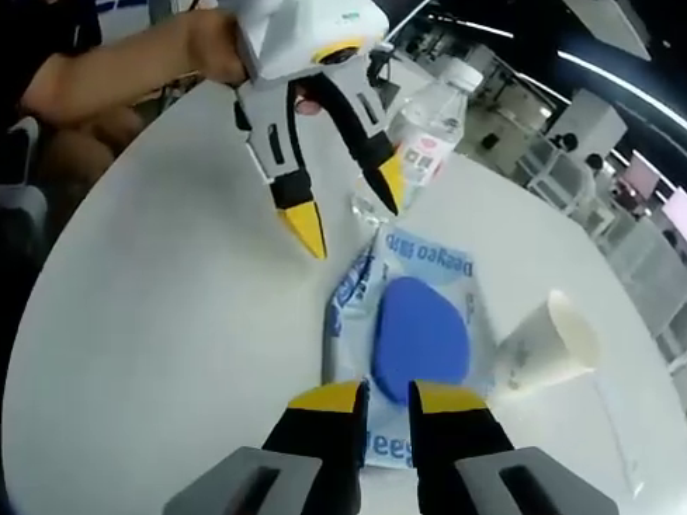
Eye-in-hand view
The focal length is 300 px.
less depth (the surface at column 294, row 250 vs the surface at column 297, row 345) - the surface at column 297, row 345
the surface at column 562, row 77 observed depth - 319.5 centimeters
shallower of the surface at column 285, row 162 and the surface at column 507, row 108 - the surface at column 285, row 162
